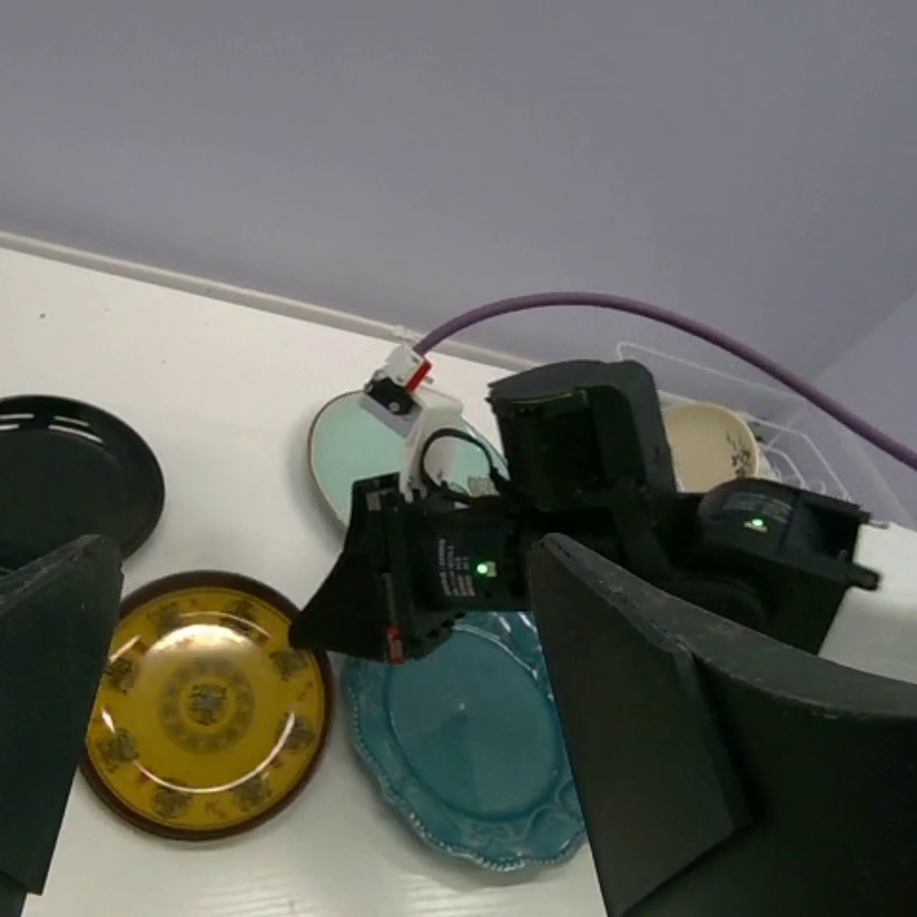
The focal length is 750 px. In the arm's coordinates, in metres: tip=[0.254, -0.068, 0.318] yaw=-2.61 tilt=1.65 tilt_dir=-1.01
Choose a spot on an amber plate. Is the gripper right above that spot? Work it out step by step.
Amber plate: at (209, 725)
Where the gripper would land: (102, 915)
Gap right in the picture ≈ 0.039 m
Gap up in the picture ≈ 0.102 m
Picture right, in the arm's axes = (cos(yaw), sin(yaw)) = (cos(-2.61), sin(-2.61)) = (-0.862, -0.507)
Picture up, in the arm's axes = (-sin(yaw), cos(yaw)) = (0.507, -0.862)
Move = gap right × picture right + gap up × picture up = 0.039 × (-0.862, -0.507) + 0.102 × (0.507, -0.862) = (0.018, -0.108) m
Target = tip + move = (0.254, -0.068) + (0.018, -0.108) = (0.272, -0.176) m
Length of the move = √(0.018² + (-0.108)²) = 0.109 m
Lined up (within 0.02 m)? 0.109 ≥ 0.02, so no
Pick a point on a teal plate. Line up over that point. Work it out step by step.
Teal plate: at (455, 730)
Where the gripper would land: (102, 915)
Gap right in the picture ≈ 0.204 m
Gap up in the picture ≈ 0.126 m
Picture right, in the arm's axes = (cos(yaw), sin(yaw)) = (cos(-2.61), sin(-2.61)) = (-0.862, -0.507)
Picture up, in the arm's axes = (-sin(yaw), cos(yaw)) = (0.507, -0.862)
Move = gap right × picture right + gap up × picture up = 0.204 × (-0.862, -0.507) + 0.126 × (0.507, -0.862) = (-0.112, -0.212) m
Target = tip + move = (0.254, -0.068) + (-0.112, -0.212) = (0.142, -0.280) m
Length of the move = √((-0.112)² + (-0.212)²) = 0.240 m
Already lined up (within 0.02 m)? 0.240 ≥ 0.02, so no
